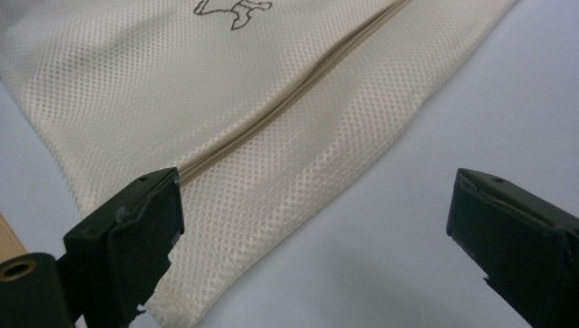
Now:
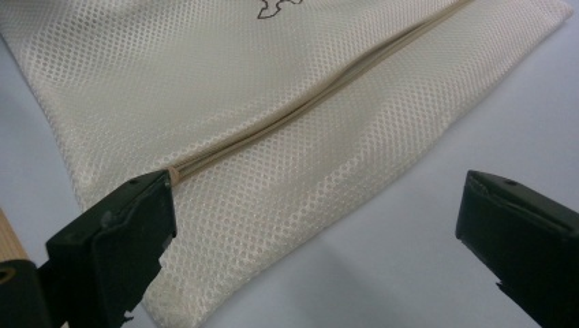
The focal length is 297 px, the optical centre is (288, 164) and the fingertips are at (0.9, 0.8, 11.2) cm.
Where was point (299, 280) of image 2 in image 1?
[288, 269]
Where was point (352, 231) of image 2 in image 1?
[336, 217]
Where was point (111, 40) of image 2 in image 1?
[100, 73]
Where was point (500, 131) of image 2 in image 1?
[477, 99]
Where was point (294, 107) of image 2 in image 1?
[271, 107]
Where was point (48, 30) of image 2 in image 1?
[43, 74]
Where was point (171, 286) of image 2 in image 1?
[170, 289]
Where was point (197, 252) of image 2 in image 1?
[190, 255]
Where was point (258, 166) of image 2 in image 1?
[242, 168]
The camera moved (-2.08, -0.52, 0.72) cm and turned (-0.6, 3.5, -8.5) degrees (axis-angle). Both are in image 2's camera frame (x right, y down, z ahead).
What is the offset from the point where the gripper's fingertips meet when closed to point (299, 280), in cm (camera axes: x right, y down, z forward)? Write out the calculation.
In image 1: (288, 269)
Lens distortion: small
With the camera's turn undone = (288, 269) rotated by (0.6, -3.5, 8.5) degrees = (255, 263)
Disparity in x = 255 − 299 = -44 px
Pixels from centre = 255 − 288 = -33 px
Depth = (focal length × move right − pixels from centre × move ahead) ÷ disparity = (297 × (-2.08) − (-33) × 0.72) ÷ (-44) = (-617.76 − (-23.76)) ÷ (-44) = -594 ÷ (-44) = 13.5 cm
Right of the camera = (x − centre x) × depth ÷ focal length = (299 − 288) × 13.5 ÷ 297 = 0.5 cm
Down from the camera = (y − centre y) × depth ÷ focal length = (280 − 164) × 13.5 ÷ 297 = 5.3 cm
Offset = (right, down, depth) − fingertips = (0.5, 5.3, 13.5) − (0.9, 0.8, 11.2) = (-0.4, 4.5, 2.3) cm
Between the fingers? no
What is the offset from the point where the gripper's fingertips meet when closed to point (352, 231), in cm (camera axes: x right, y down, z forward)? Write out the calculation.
In image 1: (336, 217)
Lens distortion: small
With the camera's turn undone = (336, 217) rotated by (0.6, -3.5, 8.5) degrees = (310, 219)
Disparity in x = 310 − 352 = -42 px
Pixels from centre = 310 − 288 = 22 px
Depth = (focal length × move right − pixels from centre × move ahead) ÷ disparity = (297 × (-2.08) − 22 × 0.72) ÷ (-42) = (-617.76 − 15.84) ÷ (-42) = -633.6 ÷ (-42) = 15.1 cm
Right of the camera = (x − centre x) × depth ÷ focal length = (352 − 288) × 15.1 ÷ 297 = 3.3 cm
Down from the camera = (y − centre y) × depth ÷ focal length = (231 − 164) × 15.1 ÷ 297 = 3.4 cm
Offset = (right, down, depth) − fingertips = (3.3, 3.4, 15.1) − (0.9, 0.8, 11.2) = (2.4, 2.6, 3.9) cm
Between the fingers? no
